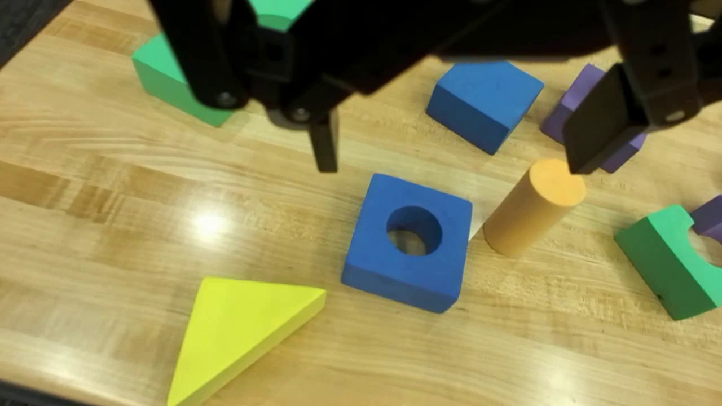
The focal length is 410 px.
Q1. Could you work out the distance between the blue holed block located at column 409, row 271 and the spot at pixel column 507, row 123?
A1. 0.137 metres

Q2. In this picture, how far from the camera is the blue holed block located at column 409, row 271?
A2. 0.212 metres

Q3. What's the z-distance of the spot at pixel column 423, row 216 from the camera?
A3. 0.238 metres

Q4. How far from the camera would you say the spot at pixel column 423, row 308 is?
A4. 0.233 metres

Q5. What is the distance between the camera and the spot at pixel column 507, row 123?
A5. 0.283 metres

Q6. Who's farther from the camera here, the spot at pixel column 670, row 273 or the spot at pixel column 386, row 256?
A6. The spot at pixel column 670, row 273

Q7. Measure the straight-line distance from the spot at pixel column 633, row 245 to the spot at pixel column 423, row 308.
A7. 0.147 metres

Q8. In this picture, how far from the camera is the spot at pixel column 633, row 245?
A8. 0.266 metres

